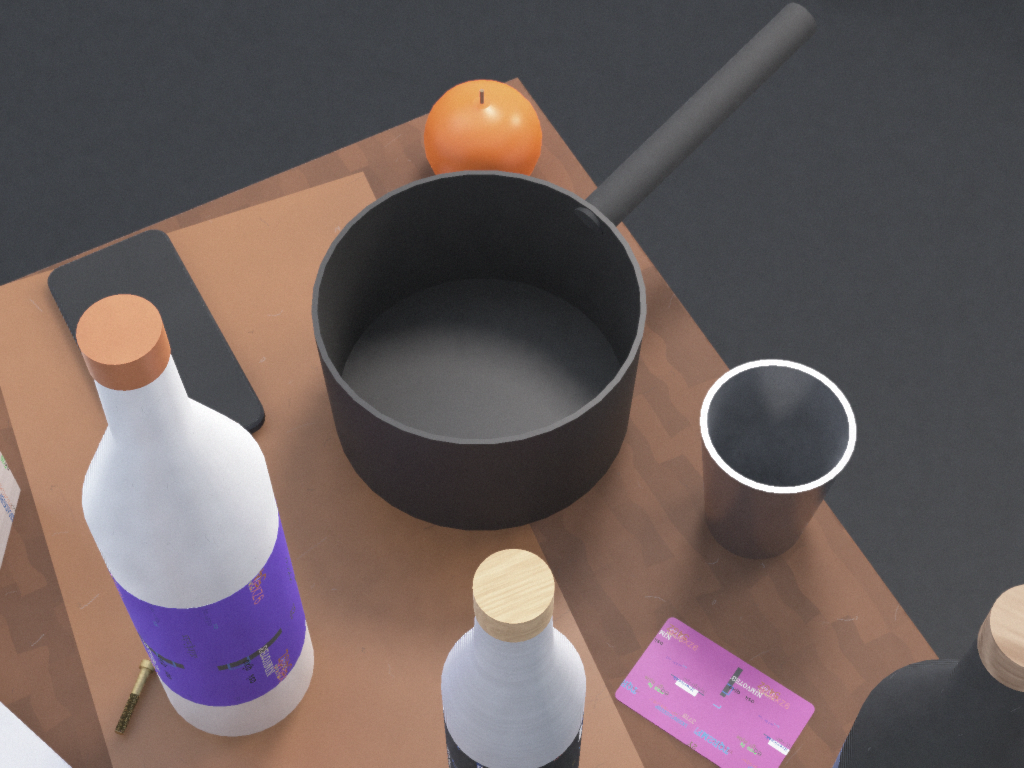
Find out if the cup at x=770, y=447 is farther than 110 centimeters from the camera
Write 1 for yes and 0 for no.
0
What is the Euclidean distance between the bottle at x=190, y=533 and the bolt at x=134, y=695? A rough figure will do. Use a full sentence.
Between the bottle at x=190, y=533 and the bolt at x=134, y=695, the distance is 20 centimeters.
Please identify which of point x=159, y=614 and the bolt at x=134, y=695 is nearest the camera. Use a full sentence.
Checking point x=159, y=614 against the bolt at x=134, y=695, the one with less depth is point x=159, y=614.
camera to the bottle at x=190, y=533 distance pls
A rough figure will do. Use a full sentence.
The estimated depth of the bottle at x=190, y=533 from the camera is 65 centimeters.
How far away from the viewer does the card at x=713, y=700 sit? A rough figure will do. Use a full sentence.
Relative to the camera, the card at x=713, y=700 sits at a depth of 83 centimeters.
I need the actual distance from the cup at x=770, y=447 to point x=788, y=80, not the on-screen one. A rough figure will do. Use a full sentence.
In the real scene, the cup at x=770, y=447 and point x=788, y=80 are separated by 148 centimeters, point to point.
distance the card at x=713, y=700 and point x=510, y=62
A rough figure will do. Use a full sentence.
The straight-line distance between the card at x=713, y=700 and point x=510, y=62 is 158 centimeters.
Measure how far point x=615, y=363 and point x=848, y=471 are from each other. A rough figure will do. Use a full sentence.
A string stretched from point x=615, y=363 to point x=848, y=471 would measure 107 centimeters.
